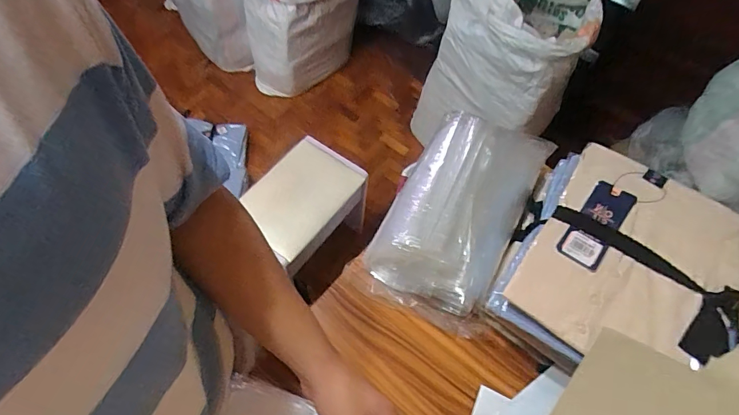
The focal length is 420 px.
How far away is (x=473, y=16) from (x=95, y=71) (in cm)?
108.8

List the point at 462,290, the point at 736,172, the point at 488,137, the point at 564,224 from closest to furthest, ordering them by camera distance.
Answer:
the point at 564,224
the point at 462,290
the point at 488,137
the point at 736,172

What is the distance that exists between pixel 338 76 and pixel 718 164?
1344mm

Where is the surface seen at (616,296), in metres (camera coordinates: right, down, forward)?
(0.259, 0.093, 0.444)

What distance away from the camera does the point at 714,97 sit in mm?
1153

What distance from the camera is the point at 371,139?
1.736 metres

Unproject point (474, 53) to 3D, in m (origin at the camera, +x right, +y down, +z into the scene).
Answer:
(0.304, -0.446, 1.227)

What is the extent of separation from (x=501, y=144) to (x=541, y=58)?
2.226 feet

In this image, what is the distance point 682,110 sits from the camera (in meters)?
1.230

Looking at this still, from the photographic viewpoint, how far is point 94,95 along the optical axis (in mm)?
235

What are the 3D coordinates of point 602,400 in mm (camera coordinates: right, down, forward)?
(238, 197, 432)

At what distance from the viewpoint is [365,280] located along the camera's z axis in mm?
591

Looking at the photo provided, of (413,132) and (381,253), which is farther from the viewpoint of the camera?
(413,132)

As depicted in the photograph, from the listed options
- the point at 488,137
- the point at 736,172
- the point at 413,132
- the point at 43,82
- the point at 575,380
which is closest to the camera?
the point at 43,82

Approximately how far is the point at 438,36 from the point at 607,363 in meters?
1.665

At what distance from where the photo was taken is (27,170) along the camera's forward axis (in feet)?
0.636

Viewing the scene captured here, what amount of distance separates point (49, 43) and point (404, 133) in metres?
1.598

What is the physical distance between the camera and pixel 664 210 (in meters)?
0.495

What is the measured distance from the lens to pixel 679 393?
0.399m

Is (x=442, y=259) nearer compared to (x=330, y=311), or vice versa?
(x=442, y=259)

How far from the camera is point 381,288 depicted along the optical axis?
583 mm

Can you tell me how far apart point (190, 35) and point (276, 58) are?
1.630ft

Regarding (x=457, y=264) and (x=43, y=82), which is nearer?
(x=43, y=82)
